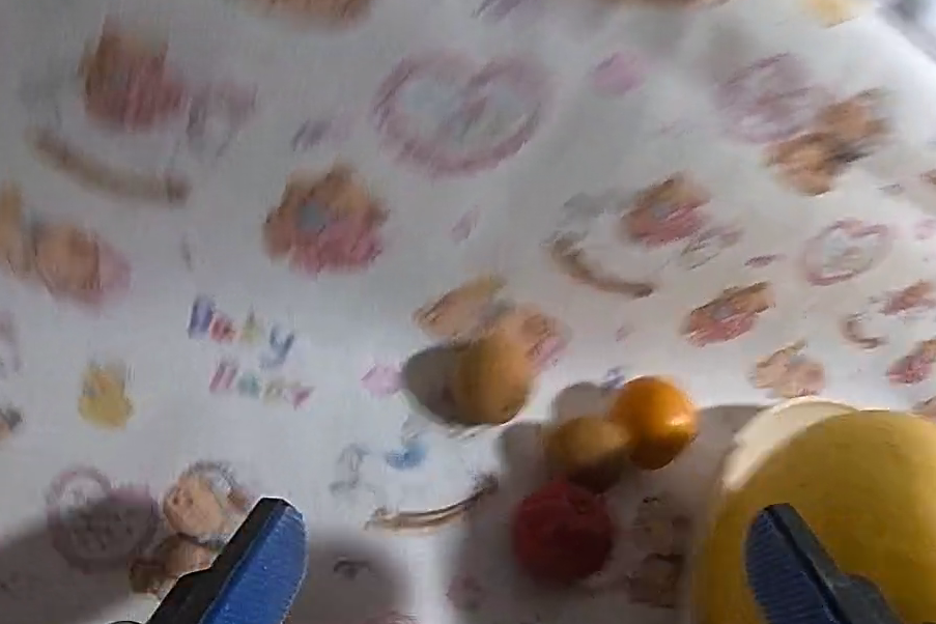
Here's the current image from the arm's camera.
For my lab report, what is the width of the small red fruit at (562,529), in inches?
Just about 1.1 inches.

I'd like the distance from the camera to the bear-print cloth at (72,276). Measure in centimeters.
I'd estimate 13.9 centimeters.

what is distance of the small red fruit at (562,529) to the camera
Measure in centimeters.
15.8 centimeters or so.

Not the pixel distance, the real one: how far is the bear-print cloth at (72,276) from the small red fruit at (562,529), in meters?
About 0.147 meters, straight-line.

